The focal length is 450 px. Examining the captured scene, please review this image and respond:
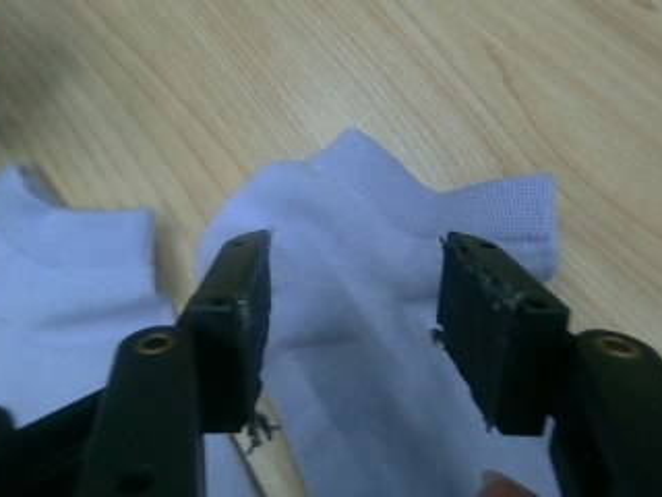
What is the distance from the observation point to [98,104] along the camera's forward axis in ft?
0.513

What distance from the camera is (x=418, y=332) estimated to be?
0.359ft

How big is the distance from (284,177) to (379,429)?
0.245 feet

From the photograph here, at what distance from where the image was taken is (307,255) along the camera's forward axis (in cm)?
11.9

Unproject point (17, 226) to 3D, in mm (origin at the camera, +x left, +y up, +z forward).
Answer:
(94, 7, 130)

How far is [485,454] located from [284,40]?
5.81 inches

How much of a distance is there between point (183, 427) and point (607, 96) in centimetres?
16.7

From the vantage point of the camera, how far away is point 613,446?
52 millimetres

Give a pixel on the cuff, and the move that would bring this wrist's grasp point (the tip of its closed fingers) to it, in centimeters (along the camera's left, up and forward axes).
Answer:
(485, 208), offset (-3.5, 1.7, 0.4)

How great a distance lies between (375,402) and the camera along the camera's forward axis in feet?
0.395

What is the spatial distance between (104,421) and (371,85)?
137mm

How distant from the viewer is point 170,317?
0.413 ft

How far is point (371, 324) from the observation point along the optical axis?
0.364ft

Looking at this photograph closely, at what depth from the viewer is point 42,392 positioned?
0.119 metres

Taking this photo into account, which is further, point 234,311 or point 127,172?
point 127,172

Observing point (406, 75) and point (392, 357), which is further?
point (406, 75)

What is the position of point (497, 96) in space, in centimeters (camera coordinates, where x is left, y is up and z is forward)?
(-5.7, 5.2, 15.5)

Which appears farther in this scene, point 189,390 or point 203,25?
point 203,25
